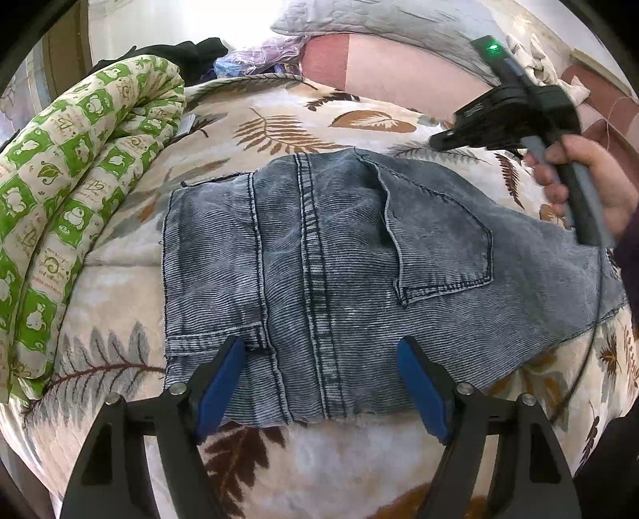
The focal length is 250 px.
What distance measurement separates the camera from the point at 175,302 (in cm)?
11.8

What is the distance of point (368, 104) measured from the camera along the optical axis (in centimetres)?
40.0

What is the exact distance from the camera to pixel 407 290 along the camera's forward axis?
0.417 ft

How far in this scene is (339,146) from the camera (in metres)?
0.289

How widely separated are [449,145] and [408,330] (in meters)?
0.216

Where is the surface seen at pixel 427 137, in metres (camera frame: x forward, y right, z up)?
(0.356, 0.193, 0.244)

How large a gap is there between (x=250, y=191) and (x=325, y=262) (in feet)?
0.259

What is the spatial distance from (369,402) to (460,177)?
24.5 cm

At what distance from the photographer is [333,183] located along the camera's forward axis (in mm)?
153

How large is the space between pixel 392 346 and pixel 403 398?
0.029m

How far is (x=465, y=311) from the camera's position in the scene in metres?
0.131

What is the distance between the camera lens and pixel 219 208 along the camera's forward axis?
0.486 ft

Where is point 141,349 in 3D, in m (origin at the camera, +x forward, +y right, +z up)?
(0.121, -0.112, -0.048)

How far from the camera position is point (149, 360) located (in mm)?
119

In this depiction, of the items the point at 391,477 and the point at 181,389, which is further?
the point at 391,477

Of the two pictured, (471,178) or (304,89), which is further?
(304,89)

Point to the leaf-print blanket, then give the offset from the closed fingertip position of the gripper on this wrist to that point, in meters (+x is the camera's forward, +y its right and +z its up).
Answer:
[279, 127], offset (0.178, -0.056, 0.248)

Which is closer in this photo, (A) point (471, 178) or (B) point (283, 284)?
(B) point (283, 284)
